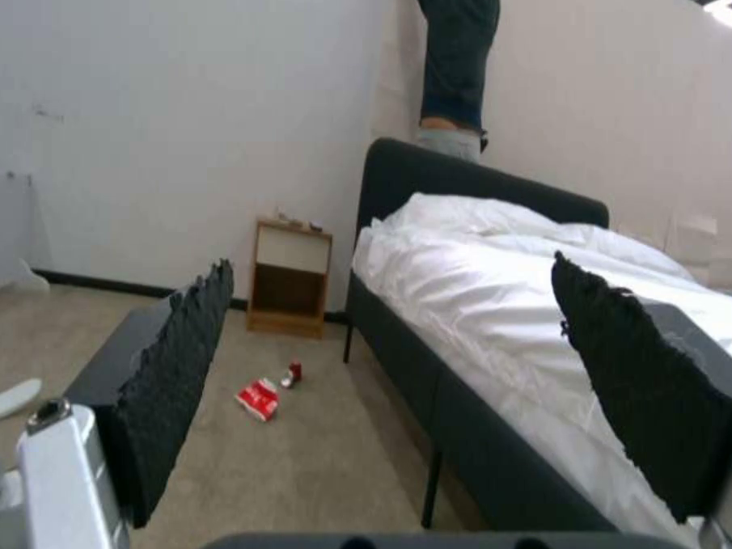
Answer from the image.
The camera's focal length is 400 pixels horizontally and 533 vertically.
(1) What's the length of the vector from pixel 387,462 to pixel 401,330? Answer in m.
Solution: 0.328 m
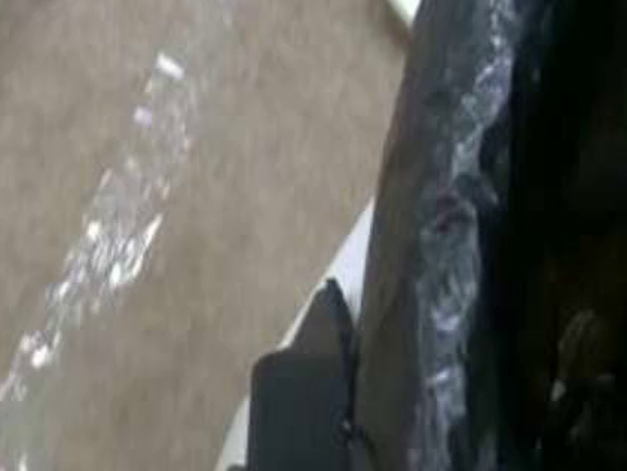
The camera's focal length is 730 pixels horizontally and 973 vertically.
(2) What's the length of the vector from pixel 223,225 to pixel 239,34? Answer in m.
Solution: 0.142 m
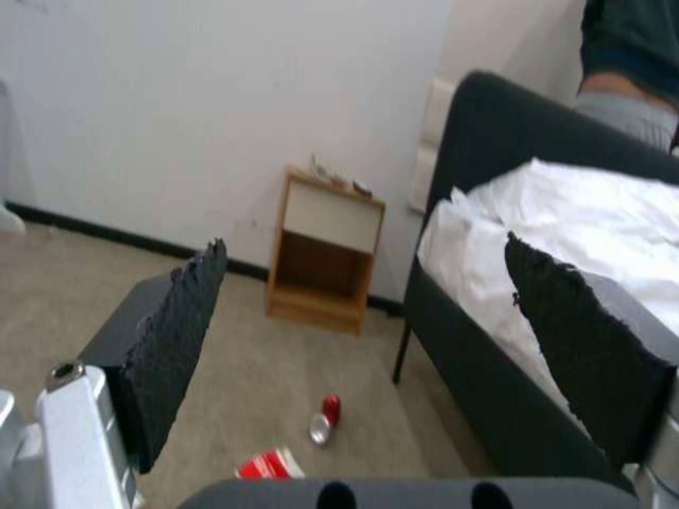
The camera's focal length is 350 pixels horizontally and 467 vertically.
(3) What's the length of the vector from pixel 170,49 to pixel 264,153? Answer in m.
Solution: 0.467 m
